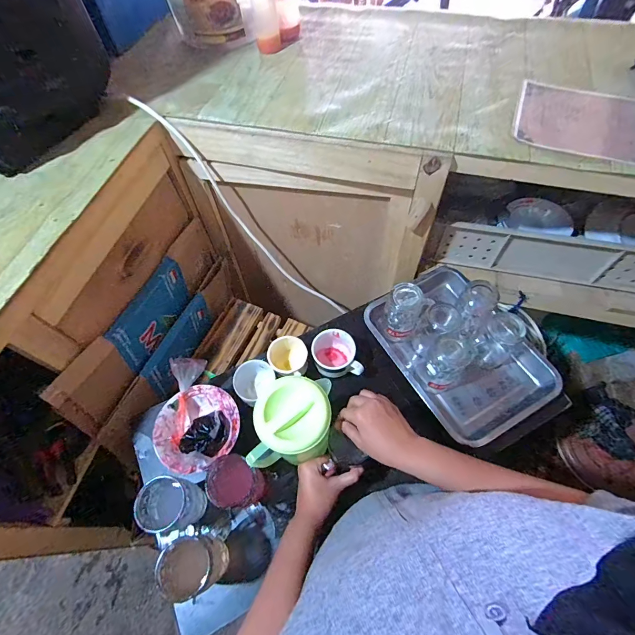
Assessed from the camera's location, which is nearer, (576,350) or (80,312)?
(80,312)

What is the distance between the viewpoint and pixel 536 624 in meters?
0.187

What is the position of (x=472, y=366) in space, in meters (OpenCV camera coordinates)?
(0.318, 0.102, 0.710)

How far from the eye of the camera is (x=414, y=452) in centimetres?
43.9

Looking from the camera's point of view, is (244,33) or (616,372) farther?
(616,372)

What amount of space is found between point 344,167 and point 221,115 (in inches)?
10.71

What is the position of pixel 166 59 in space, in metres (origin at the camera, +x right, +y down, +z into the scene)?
(-0.369, -0.630, 0.856)

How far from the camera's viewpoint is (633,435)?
41.00 inches

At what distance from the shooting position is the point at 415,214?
0.711 meters

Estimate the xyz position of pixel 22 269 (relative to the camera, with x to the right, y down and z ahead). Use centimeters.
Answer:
(-43.5, -7.1, 51.2)

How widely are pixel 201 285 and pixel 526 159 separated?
0.759 metres

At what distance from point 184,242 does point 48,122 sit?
0.323 meters

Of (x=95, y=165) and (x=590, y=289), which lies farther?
(x=590, y=289)

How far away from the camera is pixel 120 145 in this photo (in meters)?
0.661

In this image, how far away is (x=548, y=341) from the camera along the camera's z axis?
4.308 feet

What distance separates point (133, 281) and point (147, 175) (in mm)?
216

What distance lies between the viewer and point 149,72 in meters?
0.826

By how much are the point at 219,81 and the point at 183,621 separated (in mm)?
1046

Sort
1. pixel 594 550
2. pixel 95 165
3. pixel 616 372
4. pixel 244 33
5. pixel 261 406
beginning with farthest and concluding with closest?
1. pixel 616 372
2. pixel 244 33
3. pixel 95 165
4. pixel 261 406
5. pixel 594 550

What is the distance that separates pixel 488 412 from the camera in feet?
2.228

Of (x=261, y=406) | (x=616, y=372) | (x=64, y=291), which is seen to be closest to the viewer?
(x=261, y=406)

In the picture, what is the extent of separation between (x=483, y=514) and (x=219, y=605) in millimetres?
513

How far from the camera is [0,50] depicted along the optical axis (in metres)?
0.547
